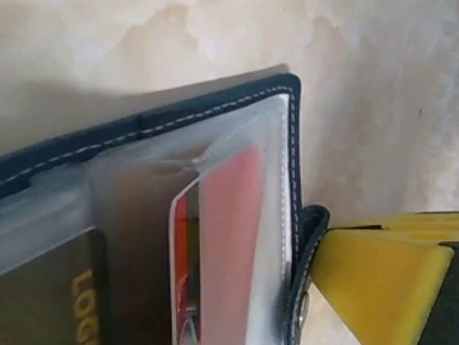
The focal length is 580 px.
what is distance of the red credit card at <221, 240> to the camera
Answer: Approx. 12.1 cm.
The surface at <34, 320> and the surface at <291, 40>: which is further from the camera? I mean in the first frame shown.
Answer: The surface at <291, 40>.
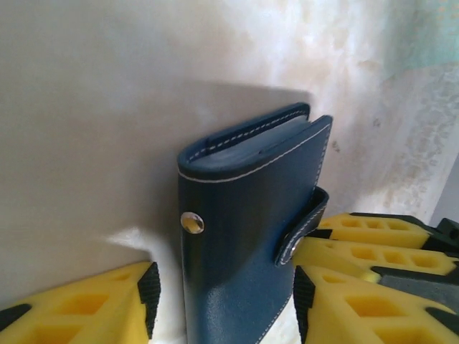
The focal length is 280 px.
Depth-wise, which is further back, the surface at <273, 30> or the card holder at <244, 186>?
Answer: The surface at <273, 30>.
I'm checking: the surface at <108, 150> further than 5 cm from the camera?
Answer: Yes.
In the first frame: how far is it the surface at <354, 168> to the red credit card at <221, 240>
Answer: Approx. 8.6 cm.
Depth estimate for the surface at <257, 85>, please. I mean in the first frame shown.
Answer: Approx. 13.7 cm.
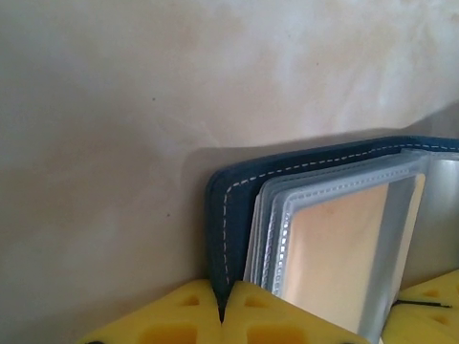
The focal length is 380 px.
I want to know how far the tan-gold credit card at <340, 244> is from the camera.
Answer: Approx. 10.6 cm.
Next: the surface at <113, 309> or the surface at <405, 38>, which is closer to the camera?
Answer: The surface at <113, 309>.
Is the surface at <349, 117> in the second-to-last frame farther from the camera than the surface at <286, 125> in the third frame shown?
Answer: Yes.
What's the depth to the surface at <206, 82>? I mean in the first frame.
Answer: Approx. 12.3 cm.
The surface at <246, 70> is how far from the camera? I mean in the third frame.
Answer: Approx. 7.9 cm.
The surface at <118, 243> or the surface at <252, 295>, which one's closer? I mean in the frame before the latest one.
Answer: The surface at <118, 243>.
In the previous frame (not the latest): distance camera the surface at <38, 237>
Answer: Approx. 6.7 cm.
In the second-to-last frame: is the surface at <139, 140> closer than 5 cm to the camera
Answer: No.
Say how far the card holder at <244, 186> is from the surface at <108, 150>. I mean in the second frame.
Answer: Approx. 3.6 cm.
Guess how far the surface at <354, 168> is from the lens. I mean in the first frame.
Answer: Approx. 19.5 cm.
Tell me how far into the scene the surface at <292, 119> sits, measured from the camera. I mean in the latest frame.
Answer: Approx. 9.2 cm.
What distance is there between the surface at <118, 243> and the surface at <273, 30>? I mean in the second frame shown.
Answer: Approx. 8.6 cm.
